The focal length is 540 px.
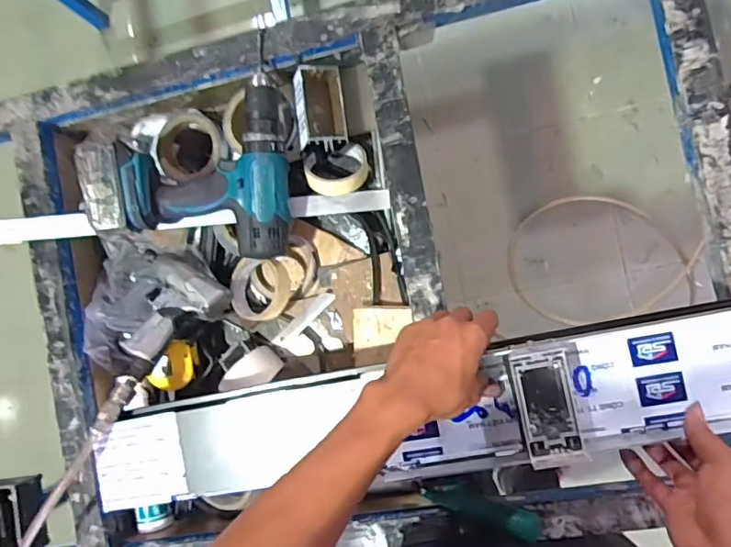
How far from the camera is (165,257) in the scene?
29.57 inches

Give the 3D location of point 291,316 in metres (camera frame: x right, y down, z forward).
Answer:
(-0.103, 0.059, 0.752)

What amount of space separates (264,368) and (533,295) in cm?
86.7

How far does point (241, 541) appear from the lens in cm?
37.7

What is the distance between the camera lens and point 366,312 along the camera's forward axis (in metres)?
0.682

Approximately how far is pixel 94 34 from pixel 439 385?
170.1cm

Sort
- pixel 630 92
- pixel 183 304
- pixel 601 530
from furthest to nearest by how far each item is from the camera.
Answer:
pixel 630 92 → pixel 183 304 → pixel 601 530

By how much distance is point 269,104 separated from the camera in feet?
2.223

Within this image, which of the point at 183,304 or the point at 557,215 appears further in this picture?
the point at 557,215

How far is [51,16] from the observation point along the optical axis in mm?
1634

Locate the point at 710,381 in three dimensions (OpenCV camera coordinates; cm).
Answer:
(33.6, 10.5, 52.8)

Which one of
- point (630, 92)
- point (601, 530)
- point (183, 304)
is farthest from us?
point (630, 92)

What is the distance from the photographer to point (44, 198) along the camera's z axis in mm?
744

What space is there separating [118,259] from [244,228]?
23.0 centimetres

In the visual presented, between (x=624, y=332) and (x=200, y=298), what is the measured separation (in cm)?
50.5

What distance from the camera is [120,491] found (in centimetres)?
65.1

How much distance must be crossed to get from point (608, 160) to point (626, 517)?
98.2 centimetres

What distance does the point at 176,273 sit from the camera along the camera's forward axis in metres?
0.723

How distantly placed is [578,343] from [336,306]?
0.311 m

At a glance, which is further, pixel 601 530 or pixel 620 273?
pixel 620 273

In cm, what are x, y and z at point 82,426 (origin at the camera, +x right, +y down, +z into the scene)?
(-37.1, 20.0, 70.8)

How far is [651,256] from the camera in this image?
1309mm

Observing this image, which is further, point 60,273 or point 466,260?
point 466,260
